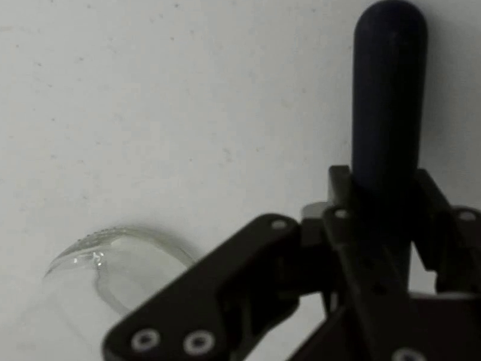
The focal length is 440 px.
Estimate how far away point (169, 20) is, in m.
0.171
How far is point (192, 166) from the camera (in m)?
0.201
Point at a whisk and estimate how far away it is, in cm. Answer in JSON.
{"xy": [389, 91], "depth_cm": 13.9}
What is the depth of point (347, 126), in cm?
17.5
